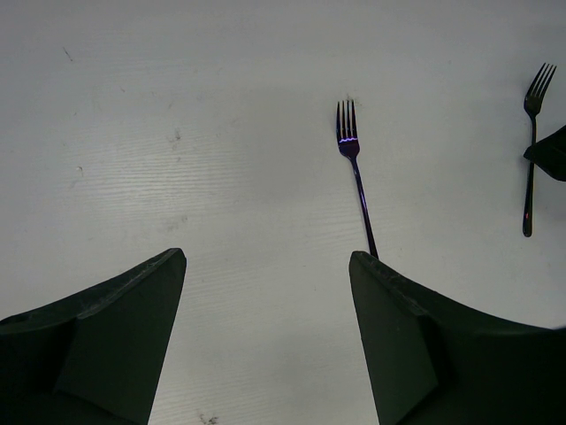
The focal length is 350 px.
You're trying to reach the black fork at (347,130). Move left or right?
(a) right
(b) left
a

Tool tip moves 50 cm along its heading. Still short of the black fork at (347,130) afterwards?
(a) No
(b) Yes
a

